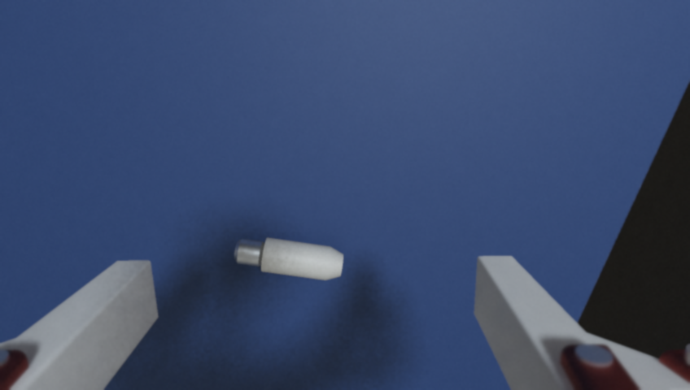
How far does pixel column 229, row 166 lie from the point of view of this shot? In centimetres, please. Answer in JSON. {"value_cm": 23.7}
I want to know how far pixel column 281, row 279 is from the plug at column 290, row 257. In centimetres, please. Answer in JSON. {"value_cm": 2.5}
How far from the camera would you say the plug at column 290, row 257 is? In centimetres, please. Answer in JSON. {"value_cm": 23.0}
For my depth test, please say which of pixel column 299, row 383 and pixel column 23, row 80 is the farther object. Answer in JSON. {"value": "pixel column 299, row 383"}
